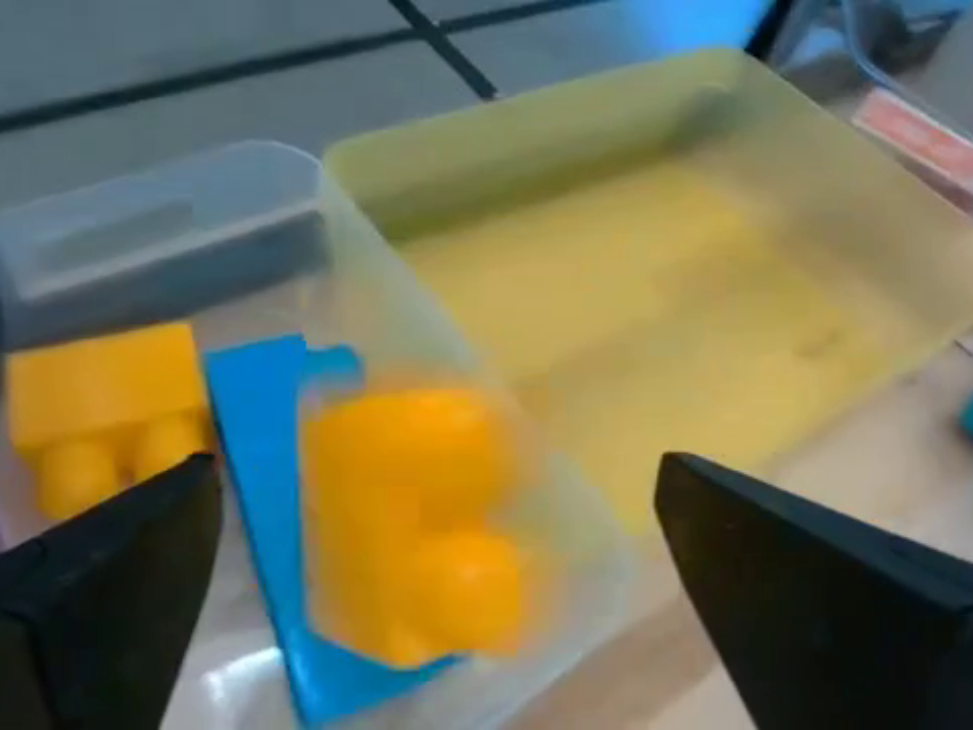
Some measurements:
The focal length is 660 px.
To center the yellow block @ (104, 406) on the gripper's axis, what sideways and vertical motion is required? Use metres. Left by 0.106 m, then down by 0.030 m
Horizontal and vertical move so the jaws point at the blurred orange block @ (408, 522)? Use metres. Left by 0.006 m, then down by 0.040 m
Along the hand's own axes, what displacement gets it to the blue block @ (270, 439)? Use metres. Left by 0.051 m, then down by 0.041 m, then forward by 0.102 m
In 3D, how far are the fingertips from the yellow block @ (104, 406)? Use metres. 0.151 m
